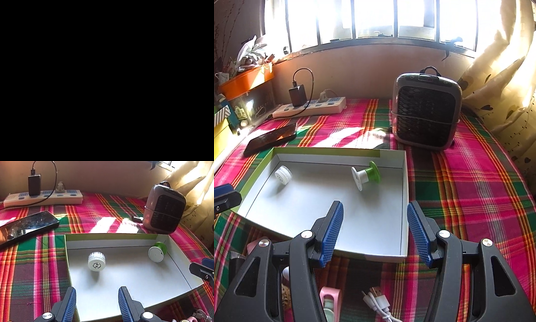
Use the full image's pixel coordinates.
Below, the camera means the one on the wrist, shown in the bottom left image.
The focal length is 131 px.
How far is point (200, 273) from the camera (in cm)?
14.7
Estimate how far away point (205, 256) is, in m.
0.33
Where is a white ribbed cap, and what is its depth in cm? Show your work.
Position in the image: (96, 261)
Edge pixels: (96, 251), (96, 271)
Apparent span = 271 - 251 = 20 px
Physical span: about 3.1 cm
Distance from the camera = focal length * physical span / apparent span = 131 * 3.1 / 20 = 20.3 cm
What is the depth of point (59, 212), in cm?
33.2
